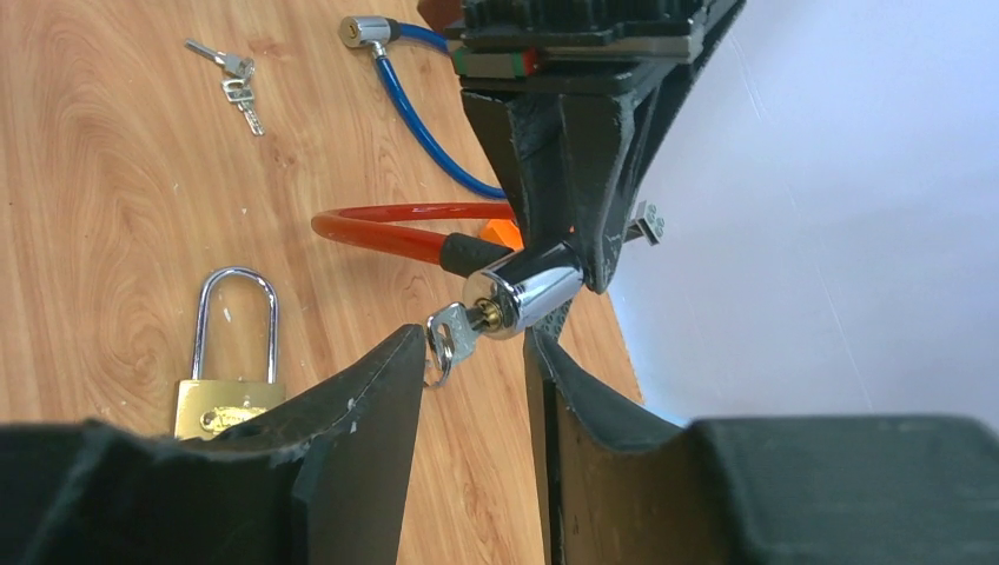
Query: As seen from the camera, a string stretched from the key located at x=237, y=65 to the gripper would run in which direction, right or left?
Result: right
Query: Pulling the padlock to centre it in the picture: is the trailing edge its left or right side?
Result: left
